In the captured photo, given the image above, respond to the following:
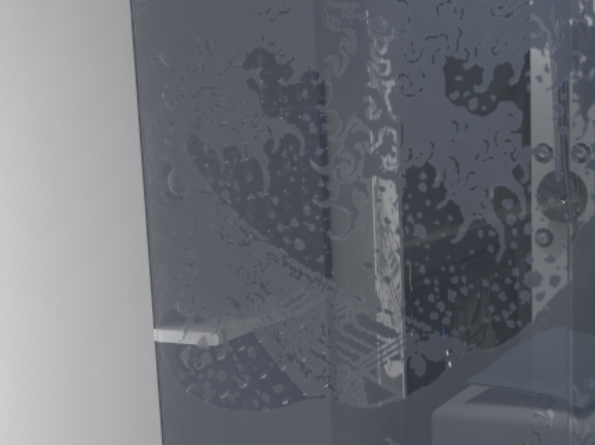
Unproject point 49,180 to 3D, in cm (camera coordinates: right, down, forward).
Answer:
(-60, -10, 308)

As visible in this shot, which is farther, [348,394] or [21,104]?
[21,104]

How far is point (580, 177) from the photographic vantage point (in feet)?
7.87

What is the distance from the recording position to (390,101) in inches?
102

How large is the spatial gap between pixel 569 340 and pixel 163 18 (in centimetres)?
116

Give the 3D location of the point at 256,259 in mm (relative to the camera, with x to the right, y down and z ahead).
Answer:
(-91, 84, 2802)

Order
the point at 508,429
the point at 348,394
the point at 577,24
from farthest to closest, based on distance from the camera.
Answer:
the point at 348,394
the point at 508,429
the point at 577,24

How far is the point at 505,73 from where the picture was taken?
2472 millimetres

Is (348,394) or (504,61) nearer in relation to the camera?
(504,61)

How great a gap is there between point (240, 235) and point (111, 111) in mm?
446

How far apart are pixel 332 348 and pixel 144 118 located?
69 cm

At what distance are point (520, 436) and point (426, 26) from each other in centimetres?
88

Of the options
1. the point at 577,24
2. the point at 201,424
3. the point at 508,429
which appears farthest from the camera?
the point at 201,424

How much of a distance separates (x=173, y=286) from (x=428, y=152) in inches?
28.6

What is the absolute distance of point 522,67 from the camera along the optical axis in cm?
245

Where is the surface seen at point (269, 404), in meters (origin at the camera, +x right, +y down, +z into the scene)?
(-0.07, 0.42, 2.84)

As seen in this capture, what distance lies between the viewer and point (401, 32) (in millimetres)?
2568

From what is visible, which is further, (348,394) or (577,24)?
(348,394)

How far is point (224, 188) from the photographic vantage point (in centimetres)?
282

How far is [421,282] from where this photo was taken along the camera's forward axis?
2.61m

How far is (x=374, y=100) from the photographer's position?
262 centimetres

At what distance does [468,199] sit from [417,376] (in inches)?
16.1

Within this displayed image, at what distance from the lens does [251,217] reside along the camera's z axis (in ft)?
9.17
